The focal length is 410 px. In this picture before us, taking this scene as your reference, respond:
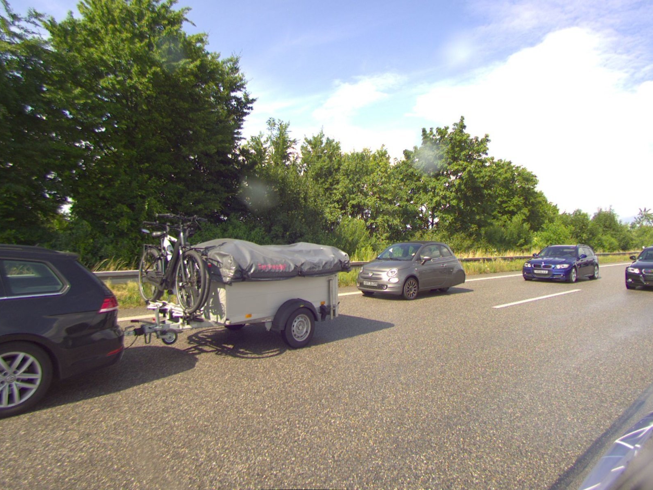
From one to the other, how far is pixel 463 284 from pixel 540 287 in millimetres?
2304

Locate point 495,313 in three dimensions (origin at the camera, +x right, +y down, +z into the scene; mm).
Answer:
(3404, 1336, 8414)

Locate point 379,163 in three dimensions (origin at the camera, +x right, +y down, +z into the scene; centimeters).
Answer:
(314, -468, 2446)

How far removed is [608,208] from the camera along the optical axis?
50.9 meters

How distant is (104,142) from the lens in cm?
1208

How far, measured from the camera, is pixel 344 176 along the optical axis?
24.5 m

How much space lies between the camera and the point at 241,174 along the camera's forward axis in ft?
58.3

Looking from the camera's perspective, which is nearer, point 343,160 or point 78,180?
point 78,180

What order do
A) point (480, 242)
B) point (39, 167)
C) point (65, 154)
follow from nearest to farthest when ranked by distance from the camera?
point (39, 167)
point (65, 154)
point (480, 242)

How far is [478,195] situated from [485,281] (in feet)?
44.1

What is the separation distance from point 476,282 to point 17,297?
46.2 ft

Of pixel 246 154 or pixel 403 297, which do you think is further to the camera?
pixel 246 154

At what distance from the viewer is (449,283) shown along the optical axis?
464 inches

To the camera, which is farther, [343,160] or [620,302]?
[343,160]

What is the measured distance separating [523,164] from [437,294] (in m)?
36.5

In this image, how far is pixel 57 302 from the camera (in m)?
3.53

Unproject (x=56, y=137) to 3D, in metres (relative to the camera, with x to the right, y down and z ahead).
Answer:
(-7.77, -2.97, 11.21)

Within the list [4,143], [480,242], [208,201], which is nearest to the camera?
[4,143]

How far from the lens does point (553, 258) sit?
16.2m

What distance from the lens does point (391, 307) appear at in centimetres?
910

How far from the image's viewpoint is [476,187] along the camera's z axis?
25.7m

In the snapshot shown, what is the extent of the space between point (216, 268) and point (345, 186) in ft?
63.8

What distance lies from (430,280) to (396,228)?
18.5m
